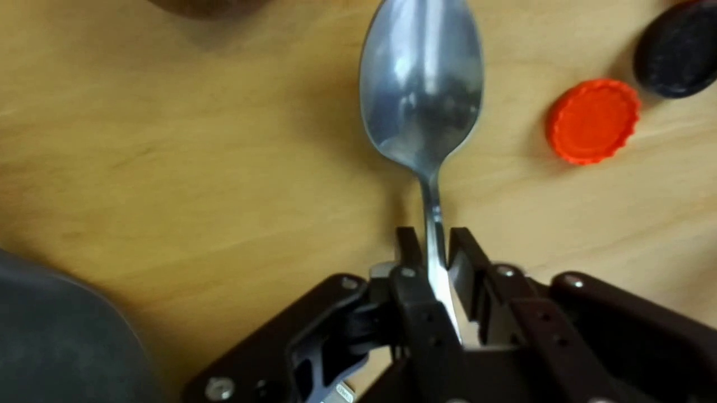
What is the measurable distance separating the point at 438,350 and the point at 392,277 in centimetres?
4.1

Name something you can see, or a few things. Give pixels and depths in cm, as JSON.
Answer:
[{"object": "silver spoon", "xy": [420, 84], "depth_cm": 13.6}, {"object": "orange-red chip", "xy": [594, 120], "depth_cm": 15.2}]

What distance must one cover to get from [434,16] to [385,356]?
0.532ft

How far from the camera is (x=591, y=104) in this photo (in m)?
0.149

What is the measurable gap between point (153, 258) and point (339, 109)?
10.1 cm

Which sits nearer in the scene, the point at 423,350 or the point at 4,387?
the point at 423,350

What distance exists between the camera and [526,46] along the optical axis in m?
0.140

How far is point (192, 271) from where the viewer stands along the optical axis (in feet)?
0.585

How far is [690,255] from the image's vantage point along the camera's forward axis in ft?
0.636

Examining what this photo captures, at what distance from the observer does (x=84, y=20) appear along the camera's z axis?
125 millimetres

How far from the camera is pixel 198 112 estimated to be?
143 millimetres

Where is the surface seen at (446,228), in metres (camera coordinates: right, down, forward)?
(0.037, 0.010, 0.177)

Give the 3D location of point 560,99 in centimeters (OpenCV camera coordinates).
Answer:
(7.3, -3.8, 15.0)

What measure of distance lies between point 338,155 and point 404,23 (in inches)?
2.04

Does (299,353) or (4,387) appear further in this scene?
(4,387)

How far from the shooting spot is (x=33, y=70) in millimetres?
131

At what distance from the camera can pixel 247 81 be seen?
13.9cm

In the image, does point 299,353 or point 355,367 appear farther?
point 355,367
